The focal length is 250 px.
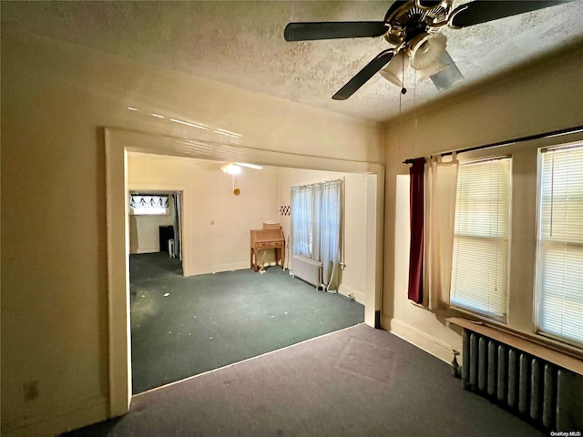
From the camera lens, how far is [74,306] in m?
1.69

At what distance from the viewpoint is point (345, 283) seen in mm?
4422

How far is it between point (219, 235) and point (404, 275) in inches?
175

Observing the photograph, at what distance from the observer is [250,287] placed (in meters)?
4.81

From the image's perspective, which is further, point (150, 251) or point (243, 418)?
point (150, 251)

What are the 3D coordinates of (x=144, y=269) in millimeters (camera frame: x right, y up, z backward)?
(-3814, -1311, -6371)

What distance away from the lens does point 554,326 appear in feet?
5.90

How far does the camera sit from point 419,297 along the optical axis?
8.27 feet

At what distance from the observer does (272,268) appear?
21.0ft

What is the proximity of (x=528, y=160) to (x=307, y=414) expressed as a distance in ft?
8.35

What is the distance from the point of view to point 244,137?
222cm

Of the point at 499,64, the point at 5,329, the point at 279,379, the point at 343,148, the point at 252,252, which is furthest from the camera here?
the point at 252,252

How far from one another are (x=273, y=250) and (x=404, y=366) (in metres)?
4.65

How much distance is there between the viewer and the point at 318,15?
53.0 inches

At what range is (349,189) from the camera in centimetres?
435

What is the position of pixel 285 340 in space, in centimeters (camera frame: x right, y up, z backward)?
(-7, -142, -288)

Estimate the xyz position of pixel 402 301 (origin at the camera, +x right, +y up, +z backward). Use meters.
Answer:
(1.29, -0.98, -2.88)

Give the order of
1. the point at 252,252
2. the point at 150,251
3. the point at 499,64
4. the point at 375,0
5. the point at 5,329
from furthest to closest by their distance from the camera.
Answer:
the point at 150,251
the point at 252,252
the point at 499,64
the point at 5,329
the point at 375,0

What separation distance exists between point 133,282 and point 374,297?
4.81 metres

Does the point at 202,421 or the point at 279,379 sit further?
the point at 279,379

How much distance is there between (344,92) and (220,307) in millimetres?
3457

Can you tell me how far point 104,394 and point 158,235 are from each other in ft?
27.9

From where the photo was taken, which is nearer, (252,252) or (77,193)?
(77,193)
